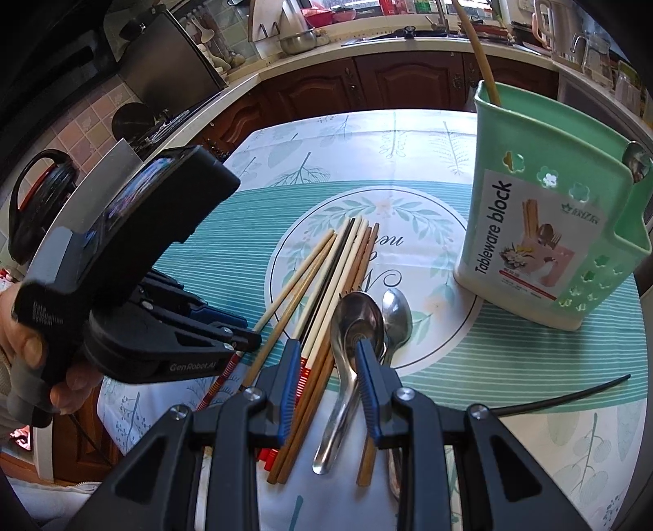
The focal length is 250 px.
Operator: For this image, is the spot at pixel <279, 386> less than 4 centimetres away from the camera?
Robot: nope
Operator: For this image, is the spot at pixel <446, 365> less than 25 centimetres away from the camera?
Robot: yep
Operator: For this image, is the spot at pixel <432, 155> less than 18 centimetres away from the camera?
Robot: nope
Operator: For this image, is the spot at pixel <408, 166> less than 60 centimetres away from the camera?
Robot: yep
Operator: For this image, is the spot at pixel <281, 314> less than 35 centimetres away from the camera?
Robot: yep
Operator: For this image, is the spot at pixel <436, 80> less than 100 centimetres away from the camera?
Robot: yep
